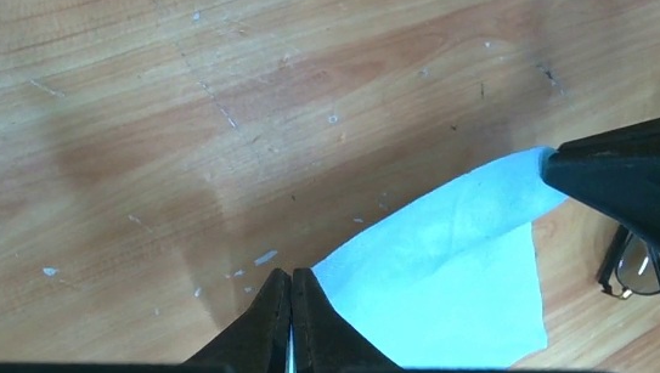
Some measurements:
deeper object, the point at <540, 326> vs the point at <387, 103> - the point at <540, 326>
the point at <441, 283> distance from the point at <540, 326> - 7 centimetres
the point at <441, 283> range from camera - 22 centimetres
